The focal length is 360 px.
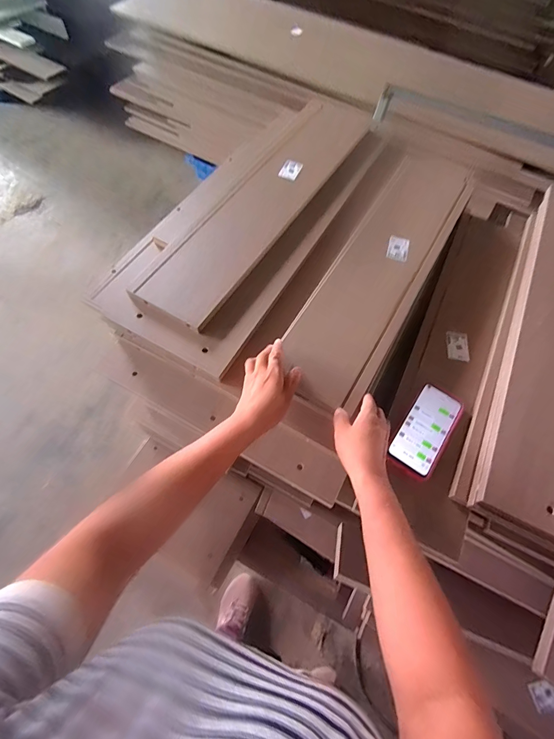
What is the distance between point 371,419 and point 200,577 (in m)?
0.60

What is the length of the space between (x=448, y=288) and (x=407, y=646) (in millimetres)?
641

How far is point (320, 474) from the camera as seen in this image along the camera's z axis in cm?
65.1

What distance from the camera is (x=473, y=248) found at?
0.81m

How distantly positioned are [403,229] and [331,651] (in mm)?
1325

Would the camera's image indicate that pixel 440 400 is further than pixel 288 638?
No

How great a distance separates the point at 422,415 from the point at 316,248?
39.5 cm

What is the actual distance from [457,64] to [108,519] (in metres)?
2.50

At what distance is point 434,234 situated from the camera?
2.501 ft

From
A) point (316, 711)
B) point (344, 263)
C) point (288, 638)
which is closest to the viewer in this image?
point (316, 711)

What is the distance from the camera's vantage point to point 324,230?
763mm

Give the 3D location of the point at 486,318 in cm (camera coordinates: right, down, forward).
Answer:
(42.3, -10.2, 71.8)

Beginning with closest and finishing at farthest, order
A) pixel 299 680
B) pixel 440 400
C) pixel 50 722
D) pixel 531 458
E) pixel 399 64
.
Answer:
pixel 50 722 < pixel 299 680 < pixel 531 458 < pixel 440 400 < pixel 399 64

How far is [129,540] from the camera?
39.4 centimetres

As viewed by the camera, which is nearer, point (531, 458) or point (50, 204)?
point (531, 458)

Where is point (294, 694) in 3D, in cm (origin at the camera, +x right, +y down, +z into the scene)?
(1.4, 26.1, 28.6)

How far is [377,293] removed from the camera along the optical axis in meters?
0.66

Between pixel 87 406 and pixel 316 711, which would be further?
pixel 87 406

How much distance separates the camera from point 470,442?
0.59 m

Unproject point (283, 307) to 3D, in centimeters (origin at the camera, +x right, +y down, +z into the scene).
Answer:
(1.2, -11.8, 67.6)

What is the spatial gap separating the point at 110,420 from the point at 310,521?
3.265 feet

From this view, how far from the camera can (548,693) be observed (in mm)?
669

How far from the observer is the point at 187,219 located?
774mm
